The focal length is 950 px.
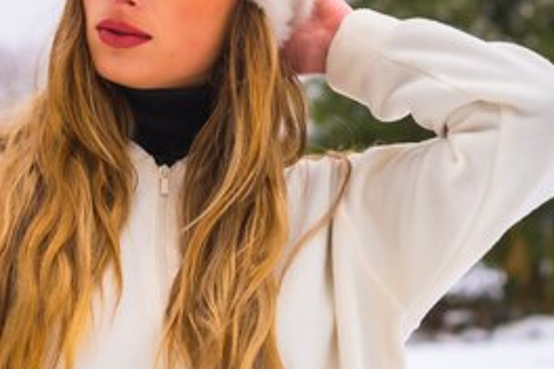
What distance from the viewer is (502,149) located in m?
1.54

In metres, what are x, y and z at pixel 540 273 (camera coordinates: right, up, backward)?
(2.36, -0.79, -8.83)

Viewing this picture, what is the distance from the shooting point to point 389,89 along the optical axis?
65.1 inches

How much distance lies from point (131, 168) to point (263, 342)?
1.26 feet

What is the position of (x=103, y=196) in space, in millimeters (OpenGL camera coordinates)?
(-297, -20, -1608)

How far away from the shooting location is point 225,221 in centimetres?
159

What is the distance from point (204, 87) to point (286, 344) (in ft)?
1.60

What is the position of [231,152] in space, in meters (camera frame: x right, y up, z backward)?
(-0.08, 0.06, -1.65)

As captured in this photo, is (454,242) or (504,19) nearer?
(454,242)

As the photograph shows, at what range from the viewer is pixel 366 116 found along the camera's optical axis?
8262 mm

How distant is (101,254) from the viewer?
1543mm

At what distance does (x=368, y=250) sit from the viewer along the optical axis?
1663 millimetres

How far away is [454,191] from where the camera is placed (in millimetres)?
1561

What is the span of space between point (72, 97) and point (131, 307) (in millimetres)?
387

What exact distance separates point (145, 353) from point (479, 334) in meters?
7.27

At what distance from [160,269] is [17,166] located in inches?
12.3

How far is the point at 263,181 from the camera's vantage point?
5.36 ft

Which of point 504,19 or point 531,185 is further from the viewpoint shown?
point 504,19

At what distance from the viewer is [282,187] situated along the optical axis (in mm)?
1640

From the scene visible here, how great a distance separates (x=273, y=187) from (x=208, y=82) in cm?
24
